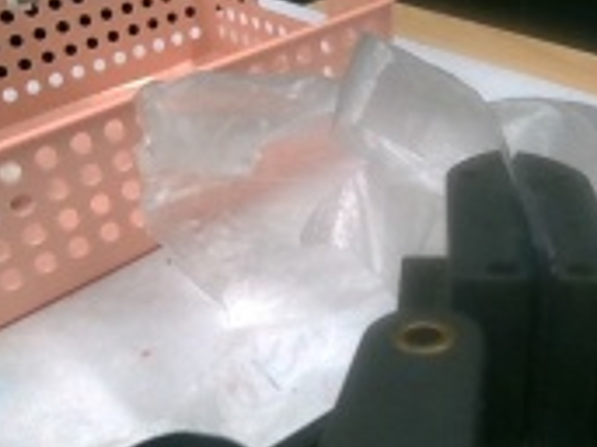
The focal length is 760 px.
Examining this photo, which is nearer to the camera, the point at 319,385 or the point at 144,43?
the point at 319,385

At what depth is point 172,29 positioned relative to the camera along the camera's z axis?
56.1 centimetres

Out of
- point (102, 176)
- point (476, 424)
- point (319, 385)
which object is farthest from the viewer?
point (102, 176)

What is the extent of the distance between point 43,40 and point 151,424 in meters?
0.308

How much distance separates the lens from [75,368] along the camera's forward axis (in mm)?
325

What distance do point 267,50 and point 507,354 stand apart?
0.312 metres

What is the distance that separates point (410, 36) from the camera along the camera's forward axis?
23.98 inches

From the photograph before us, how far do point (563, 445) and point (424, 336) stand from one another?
2.1cm

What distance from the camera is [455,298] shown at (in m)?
0.079

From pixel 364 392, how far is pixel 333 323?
10.06 inches

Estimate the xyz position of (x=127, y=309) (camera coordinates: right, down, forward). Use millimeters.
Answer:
(-72, 37, 351)

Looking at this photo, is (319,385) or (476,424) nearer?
(476,424)

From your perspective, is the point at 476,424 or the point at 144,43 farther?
the point at 144,43

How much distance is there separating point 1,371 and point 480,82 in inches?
13.47

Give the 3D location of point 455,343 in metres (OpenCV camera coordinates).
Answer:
(0.015, 0.012, 0.072)

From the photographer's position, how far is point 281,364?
30.6 centimetres

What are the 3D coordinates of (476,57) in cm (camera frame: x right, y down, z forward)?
(13.4, -12.6, 55.7)

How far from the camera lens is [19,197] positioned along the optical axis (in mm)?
330

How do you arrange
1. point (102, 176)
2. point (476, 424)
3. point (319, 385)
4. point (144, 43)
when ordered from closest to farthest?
point (476, 424) < point (319, 385) < point (102, 176) < point (144, 43)

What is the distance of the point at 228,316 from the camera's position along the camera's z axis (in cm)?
33.5

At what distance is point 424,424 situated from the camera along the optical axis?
2.42 inches

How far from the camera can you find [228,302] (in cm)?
33.9
